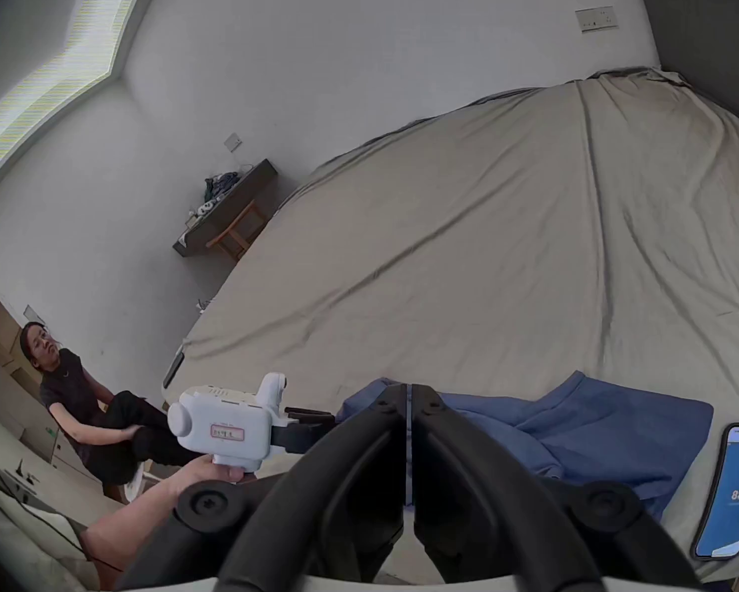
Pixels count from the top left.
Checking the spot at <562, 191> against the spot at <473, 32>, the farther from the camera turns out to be the spot at <473, 32>.
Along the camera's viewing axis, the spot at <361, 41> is 93.4 cm out.
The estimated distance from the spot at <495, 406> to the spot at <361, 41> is 144.0 cm.
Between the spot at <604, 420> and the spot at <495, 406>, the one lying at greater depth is the spot at <495, 406>.
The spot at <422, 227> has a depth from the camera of 61.3 cm.
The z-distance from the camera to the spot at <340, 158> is 146.4 cm.
